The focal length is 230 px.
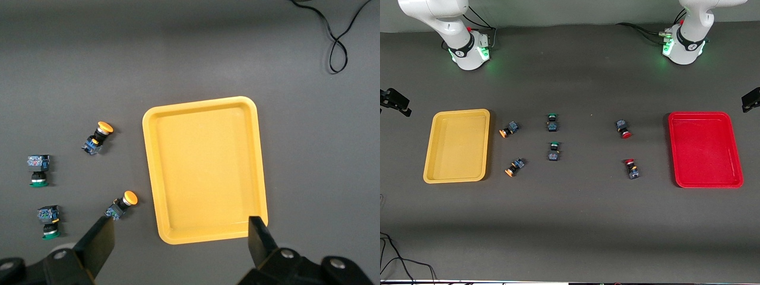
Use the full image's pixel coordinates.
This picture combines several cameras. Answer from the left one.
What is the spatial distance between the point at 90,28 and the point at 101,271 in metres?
0.620

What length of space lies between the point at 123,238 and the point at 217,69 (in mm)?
486

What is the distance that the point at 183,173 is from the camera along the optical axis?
57.1 cm

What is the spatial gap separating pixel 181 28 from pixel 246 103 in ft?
0.769

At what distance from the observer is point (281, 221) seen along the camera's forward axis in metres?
0.574

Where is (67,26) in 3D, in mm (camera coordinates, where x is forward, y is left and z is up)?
(550, 302, 282)

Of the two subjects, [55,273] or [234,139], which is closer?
[55,273]

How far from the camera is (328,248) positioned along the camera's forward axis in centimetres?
57.6

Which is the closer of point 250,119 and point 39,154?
point 250,119

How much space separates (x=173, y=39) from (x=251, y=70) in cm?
20.0

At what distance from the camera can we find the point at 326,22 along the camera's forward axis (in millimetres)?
529

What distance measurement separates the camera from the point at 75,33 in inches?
21.68

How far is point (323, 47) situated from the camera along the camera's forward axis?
53.4 centimetres

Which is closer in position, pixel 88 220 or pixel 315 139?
pixel 315 139

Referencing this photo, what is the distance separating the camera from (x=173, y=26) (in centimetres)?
54.2

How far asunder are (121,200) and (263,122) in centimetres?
39.4

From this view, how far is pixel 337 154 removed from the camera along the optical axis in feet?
1.820

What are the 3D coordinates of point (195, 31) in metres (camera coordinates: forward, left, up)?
(0.541, -0.010, 0.266)

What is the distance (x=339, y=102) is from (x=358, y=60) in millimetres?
106

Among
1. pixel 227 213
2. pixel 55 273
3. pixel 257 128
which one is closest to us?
pixel 55 273

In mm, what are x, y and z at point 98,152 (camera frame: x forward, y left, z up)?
(576, 235, -22)

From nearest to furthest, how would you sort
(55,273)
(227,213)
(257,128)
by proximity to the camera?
(55,273) < (257,128) < (227,213)

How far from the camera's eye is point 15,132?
577 mm
